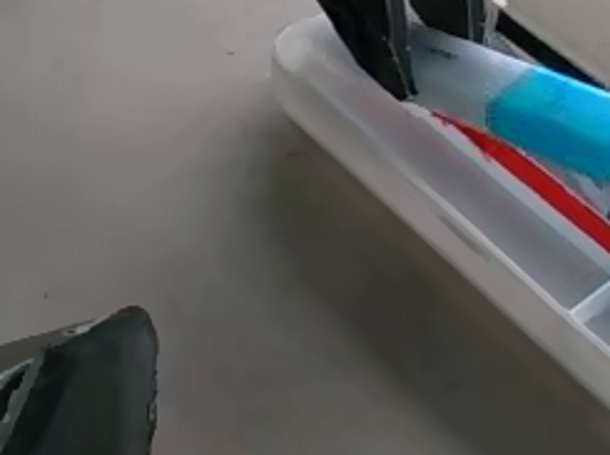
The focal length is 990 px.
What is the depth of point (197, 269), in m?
0.283
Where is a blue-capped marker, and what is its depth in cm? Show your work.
Position in the image: (591, 130)
Opposite edges: (513, 146), (540, 68)
Apparent span = √((540 − 513)² + (146 − 68)²) = 83 px
Physical span ≈ 2.2 cm
Depth = focal length × physical span / apparent span = 990 × 2.2 / 83 = 26.2 cm
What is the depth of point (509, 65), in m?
0.265
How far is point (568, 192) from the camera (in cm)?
29.0
